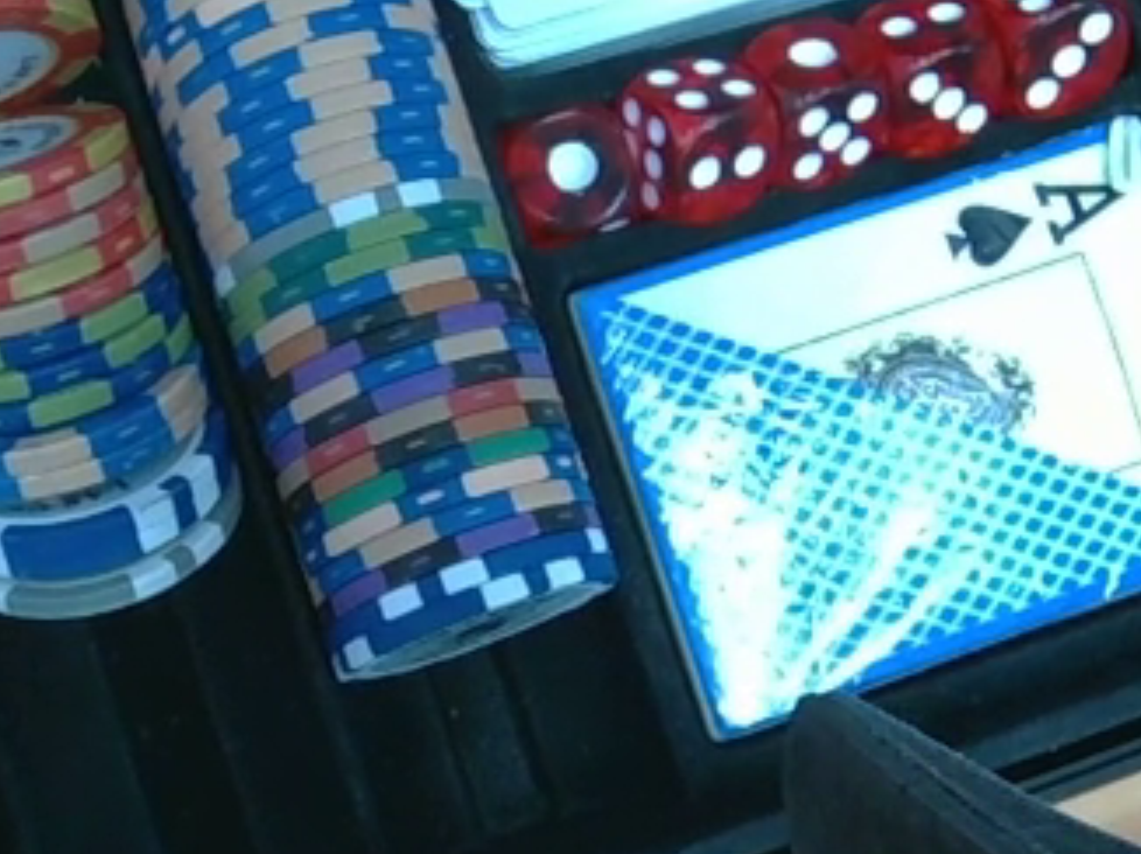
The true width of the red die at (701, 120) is 0.8 in.
